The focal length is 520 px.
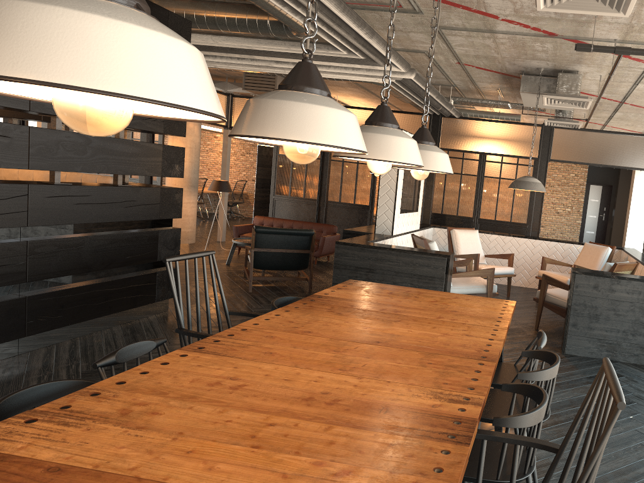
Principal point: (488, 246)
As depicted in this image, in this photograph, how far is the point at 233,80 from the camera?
1035cm

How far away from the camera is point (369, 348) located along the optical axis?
2179 millimetres

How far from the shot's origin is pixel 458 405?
5.57 feet

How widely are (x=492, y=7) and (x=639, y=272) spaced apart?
3676mm

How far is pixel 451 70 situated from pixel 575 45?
3.28m

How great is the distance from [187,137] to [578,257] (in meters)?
6.90

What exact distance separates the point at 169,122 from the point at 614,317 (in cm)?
448

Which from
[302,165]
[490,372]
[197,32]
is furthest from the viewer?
[302,165]

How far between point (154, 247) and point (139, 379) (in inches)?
145

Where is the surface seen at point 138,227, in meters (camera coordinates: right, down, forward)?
(-3.07, -0.17, 4.59)

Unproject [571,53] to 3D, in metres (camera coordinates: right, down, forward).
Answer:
(0.92, -2.15, 5.82)

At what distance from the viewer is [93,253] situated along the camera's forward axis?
13.4 ft

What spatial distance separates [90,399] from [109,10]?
1.24 metres

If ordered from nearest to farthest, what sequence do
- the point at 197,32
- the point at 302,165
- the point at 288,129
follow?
the point at 288,129 → the point at 197,32 → the point at 302,165

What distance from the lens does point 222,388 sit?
163 cm

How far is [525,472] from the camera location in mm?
1937

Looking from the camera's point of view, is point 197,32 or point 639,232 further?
point 639,232

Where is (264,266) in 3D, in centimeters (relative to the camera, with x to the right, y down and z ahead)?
(-272, 25, 636)

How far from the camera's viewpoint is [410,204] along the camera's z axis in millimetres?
7096

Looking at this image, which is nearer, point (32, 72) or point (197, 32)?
point (32, 72)

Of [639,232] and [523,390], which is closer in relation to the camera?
[523,390]

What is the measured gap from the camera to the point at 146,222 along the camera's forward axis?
4.68 meters

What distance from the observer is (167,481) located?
114 cm
